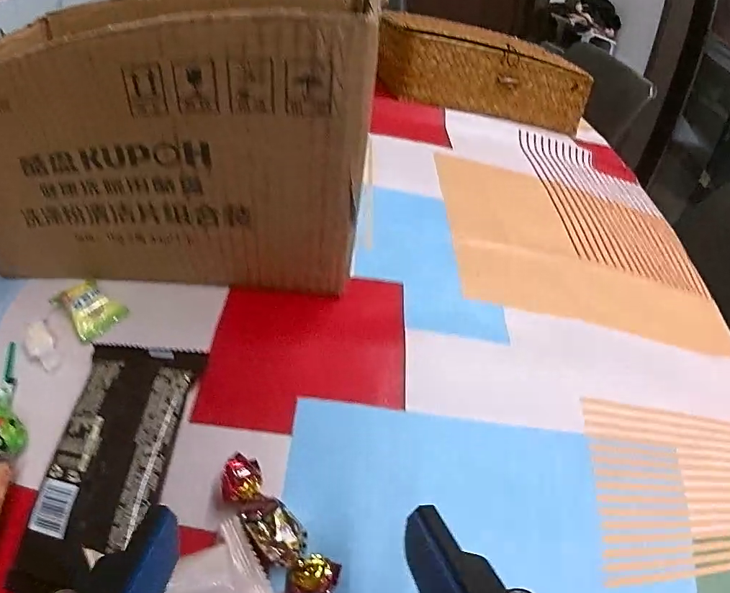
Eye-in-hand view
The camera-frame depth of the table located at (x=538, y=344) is 9.5 inches.
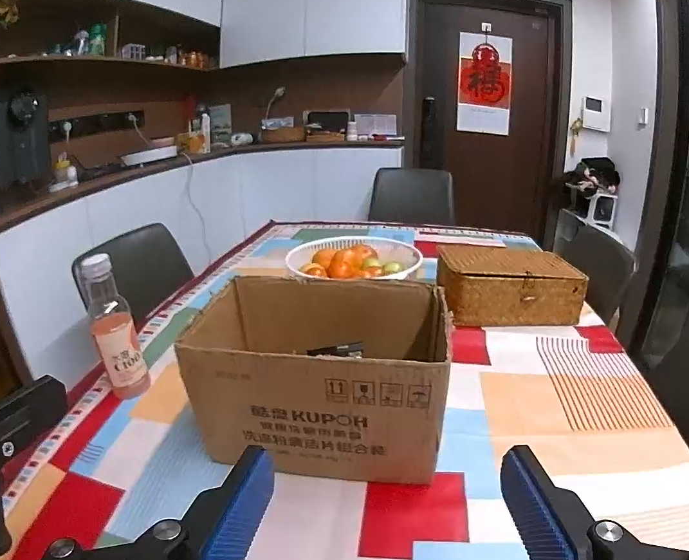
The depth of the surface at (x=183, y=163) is 62.5 inches.
